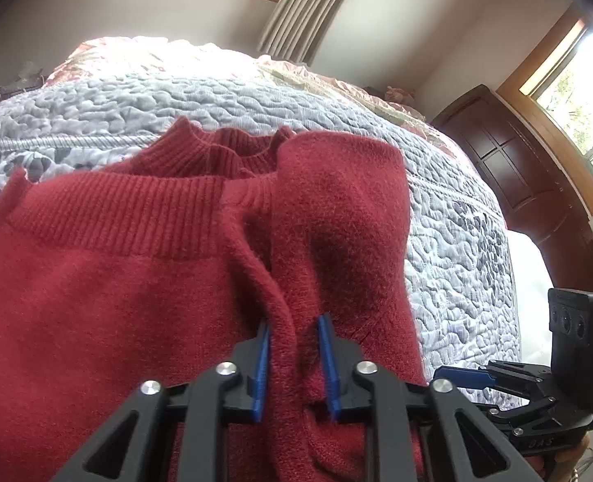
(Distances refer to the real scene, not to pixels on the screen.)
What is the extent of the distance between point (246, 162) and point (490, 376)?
28.4 cm

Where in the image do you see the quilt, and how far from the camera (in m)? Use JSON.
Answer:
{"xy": [451, 239], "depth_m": 0.284}

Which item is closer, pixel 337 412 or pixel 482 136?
pixel 337 412

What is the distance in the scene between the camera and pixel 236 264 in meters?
0.120

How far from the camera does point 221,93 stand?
0.238 meters

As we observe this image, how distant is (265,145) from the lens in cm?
21.6

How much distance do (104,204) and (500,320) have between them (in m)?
0.527

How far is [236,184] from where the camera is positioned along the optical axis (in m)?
0.167

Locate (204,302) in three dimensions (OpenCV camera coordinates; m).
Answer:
(-0.052, 0.034, 0.132)

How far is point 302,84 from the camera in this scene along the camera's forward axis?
885 mm

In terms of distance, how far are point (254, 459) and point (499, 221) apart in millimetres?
547

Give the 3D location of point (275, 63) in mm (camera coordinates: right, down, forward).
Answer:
(-90, -785, 908)

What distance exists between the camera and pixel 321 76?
101.1 cm

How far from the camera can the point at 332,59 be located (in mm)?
1314

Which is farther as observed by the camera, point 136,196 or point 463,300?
point 463,300

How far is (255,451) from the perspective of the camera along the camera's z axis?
0.089 meters

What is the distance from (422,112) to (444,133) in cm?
35.8

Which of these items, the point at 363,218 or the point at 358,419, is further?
the point at 363,218
